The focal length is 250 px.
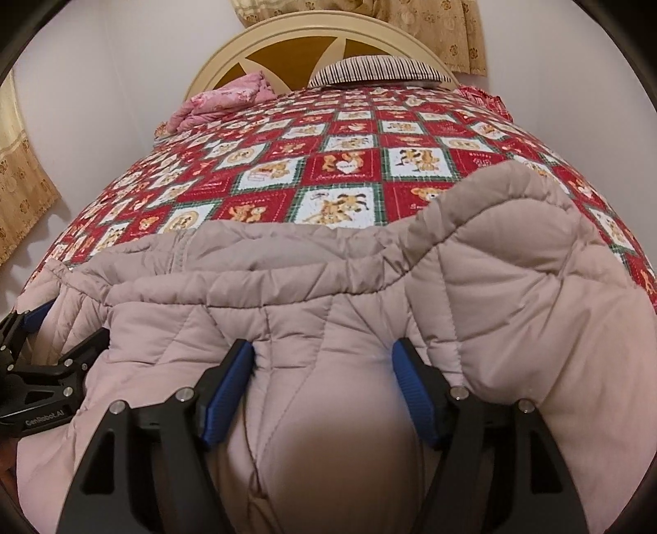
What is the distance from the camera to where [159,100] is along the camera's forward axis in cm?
125.0

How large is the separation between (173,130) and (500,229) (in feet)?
4.87

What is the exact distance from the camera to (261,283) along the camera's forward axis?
114 millimetres

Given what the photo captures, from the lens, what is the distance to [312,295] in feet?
0.38

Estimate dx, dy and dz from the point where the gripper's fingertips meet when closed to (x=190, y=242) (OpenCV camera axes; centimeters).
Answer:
(-7.8, -5.9, 0.5)

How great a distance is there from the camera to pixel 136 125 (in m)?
1.39

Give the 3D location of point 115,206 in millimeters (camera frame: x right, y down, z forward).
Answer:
(-449, -159, 398)

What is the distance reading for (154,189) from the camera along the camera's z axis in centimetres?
39.4

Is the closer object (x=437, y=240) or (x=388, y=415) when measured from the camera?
(x=388, y=415)

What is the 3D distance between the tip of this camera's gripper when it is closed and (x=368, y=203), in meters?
0.15

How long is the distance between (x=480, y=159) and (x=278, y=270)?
31.0 centimetres

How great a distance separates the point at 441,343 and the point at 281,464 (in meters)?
0.08

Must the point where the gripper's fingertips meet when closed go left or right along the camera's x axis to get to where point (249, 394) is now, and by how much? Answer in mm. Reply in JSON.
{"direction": "left", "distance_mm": 30}

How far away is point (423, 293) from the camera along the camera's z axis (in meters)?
0.10

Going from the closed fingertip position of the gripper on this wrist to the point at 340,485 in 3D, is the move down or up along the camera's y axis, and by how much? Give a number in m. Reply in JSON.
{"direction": "down", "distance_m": 0.027}

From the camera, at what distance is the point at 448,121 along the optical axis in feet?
1.30

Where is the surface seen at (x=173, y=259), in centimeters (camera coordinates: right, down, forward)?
(-8.6, -1.2, 13.0)

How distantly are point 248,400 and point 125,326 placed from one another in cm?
8.4

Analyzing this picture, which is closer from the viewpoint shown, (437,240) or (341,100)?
(437,240)

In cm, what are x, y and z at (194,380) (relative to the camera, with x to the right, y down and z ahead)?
(-5.3, 4.2, 9.0)

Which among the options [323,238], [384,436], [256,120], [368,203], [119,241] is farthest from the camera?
[256,120]

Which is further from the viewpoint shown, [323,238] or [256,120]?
[256,120]

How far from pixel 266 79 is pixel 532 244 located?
165.0cm

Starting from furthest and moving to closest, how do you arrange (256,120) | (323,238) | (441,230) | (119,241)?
1. (256,120)
2. (119,241)
3. (323,238)
4. (441,230)

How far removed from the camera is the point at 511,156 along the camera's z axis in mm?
261

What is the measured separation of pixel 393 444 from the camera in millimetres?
69

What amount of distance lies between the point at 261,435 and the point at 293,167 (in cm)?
28.7
